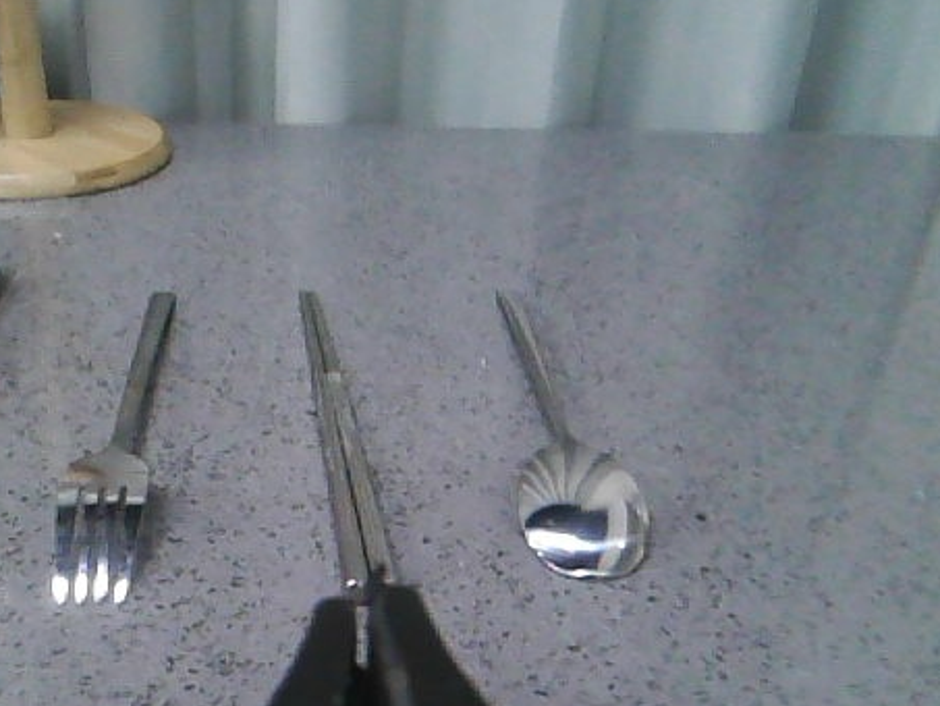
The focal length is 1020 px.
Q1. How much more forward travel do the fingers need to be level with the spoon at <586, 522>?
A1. ~16.4 centimeters

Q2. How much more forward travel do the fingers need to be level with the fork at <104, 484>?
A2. ~15.6 centimeters

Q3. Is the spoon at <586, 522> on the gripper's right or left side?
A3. right

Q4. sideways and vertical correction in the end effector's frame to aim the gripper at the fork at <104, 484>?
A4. left: 7.2 centimeters / down: 5.3 centimeters

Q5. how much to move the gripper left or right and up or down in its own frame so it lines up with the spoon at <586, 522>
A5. right: 6.4 centimeters / down: 6.8 centimeters

